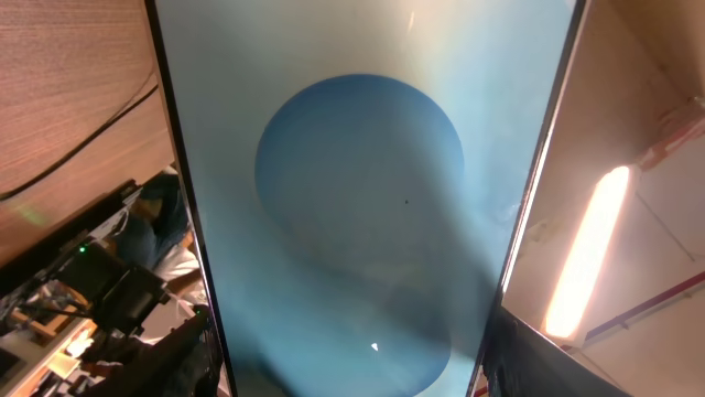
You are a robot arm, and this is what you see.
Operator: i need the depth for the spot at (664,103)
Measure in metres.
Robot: Roughly 0.802m
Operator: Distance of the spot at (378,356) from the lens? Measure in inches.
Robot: Roughly 3.8in
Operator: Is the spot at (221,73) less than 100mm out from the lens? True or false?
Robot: True
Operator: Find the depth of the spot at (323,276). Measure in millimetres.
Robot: Roughly 84mm
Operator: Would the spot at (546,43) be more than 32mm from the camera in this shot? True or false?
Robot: True
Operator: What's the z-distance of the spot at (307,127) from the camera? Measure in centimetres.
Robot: Roughly 6.8cm
